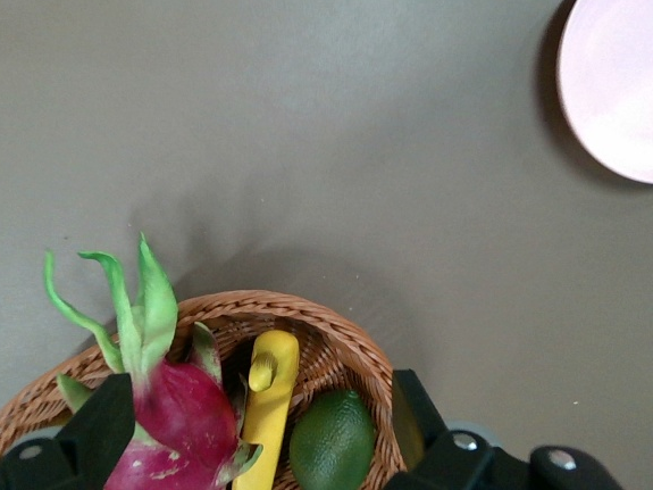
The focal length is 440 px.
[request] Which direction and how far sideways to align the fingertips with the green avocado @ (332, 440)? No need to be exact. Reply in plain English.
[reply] Something like 4 centimeters to the right.
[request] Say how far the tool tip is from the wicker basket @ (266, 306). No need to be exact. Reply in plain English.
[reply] About 15 centimeters straight-line.
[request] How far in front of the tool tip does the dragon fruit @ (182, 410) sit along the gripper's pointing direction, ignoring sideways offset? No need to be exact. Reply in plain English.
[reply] Around 11 centimeters forward.
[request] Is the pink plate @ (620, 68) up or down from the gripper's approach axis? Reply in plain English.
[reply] For pointing at the pink plate @ (620, 68), the required vertical shift in the gripper frame is up.
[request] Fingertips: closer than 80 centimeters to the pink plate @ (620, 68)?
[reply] Yes.
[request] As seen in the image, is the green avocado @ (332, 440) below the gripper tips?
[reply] Yes.
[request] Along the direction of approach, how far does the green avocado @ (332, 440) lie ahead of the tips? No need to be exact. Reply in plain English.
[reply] Around 15 centimeters forward.
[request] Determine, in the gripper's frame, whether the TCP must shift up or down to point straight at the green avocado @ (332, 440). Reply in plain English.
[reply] To aim directly at the green avocado @ (332, 440), the end effector must shift, in its own frame, down.
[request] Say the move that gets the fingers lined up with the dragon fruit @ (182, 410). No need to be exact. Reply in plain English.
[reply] Adjust 6 centimeters to the left and 8 centimeters down.
